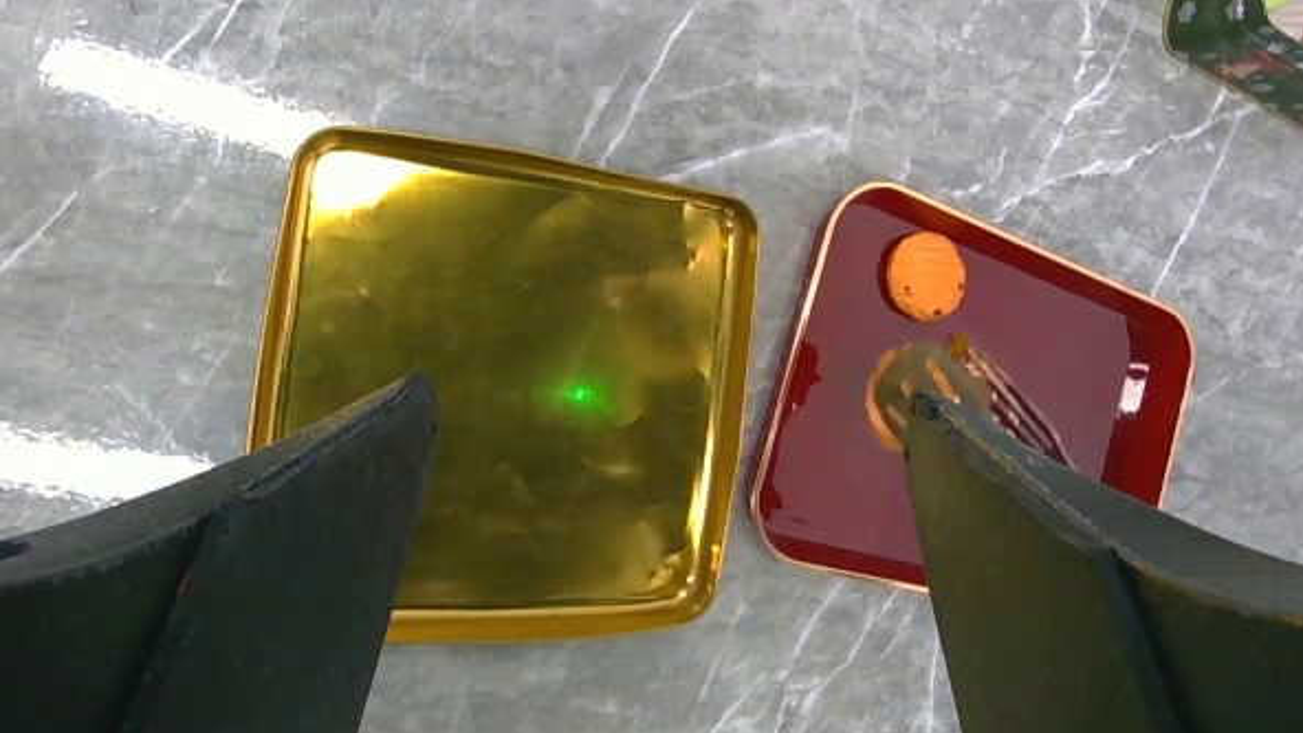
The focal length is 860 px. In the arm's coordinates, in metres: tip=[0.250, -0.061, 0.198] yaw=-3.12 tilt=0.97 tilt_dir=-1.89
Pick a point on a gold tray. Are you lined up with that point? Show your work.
Gold tray: pixel (509, 375)
Where the gripper would land if lowered straight down: (467, 351)
Error right in the picture ≈ 0.016 m
Error up in the picture ≈ -0.009 m
Picture right, in the arm's axes = (cos(yaw), sin(yaw)) = (cos(-3.12), sin(-3.12)) = (-1.000, -0.022)
Picture up, in the arm's axes = (-sin(yaw), cos(yaw)) = (0.022, -1.000)
Move = error right * picture right + error up * picture up = 0.016 * (-1.000, -0.022) + (-0.009) * (0.022, -1.000) = (-0.016, 0.009) m
New position = tip + move = (0.250, -0.061) + (-0.016, 0.009) = (0.234, -0.052) m
Length of the move = sqrt((-0.016)^2 + 0.009^2) = 0.018 m
Lined up (within 0.02 m)? 0.018 < 0.02, so yes
